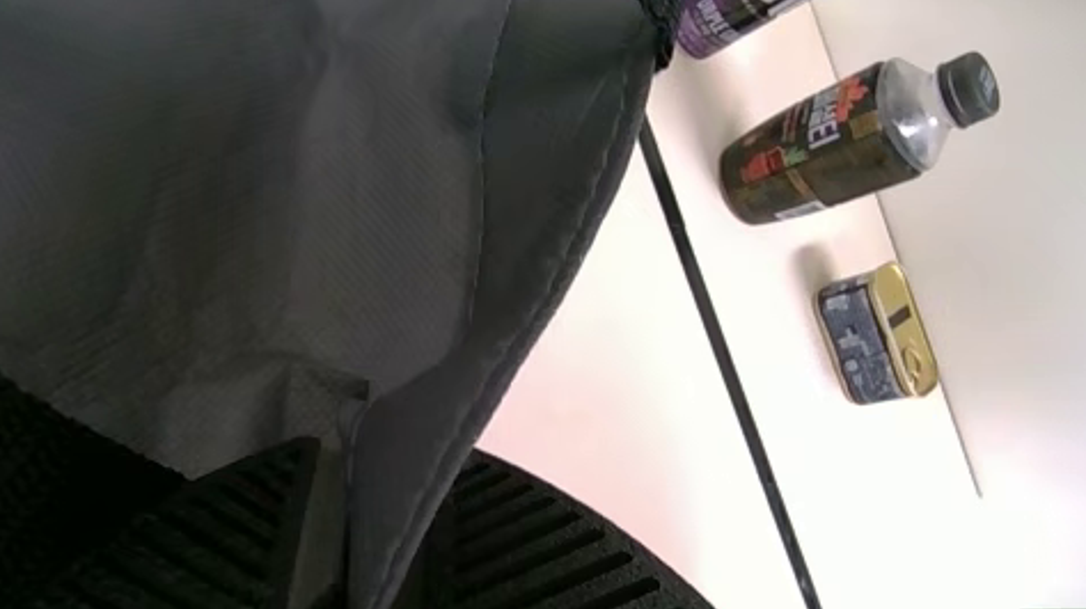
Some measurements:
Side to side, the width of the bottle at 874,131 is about seventy-two millimetres.
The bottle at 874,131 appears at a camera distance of five hundred thirty-five millimetres.
